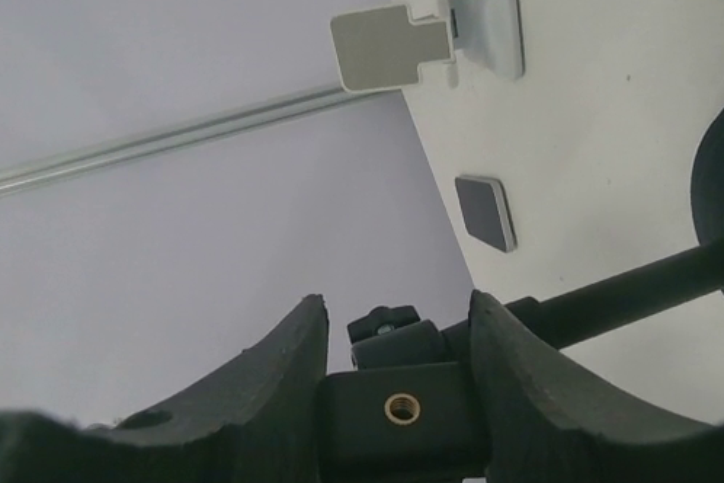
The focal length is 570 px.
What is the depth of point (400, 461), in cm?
11.0
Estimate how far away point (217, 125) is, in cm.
85.3
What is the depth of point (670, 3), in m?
0.251
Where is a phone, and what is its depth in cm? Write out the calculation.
Position in the image: (483, 200)
Edges: (477, 176), (493, 246)
Apparent size = sqrt((493 - 477)**2 + (246 - 176)**2) = 72 px
Actual size ~ 7.6 cm
Depth = focal length * actual size / apparent size = 570 * 7.6 / 72 = 60.2 cm
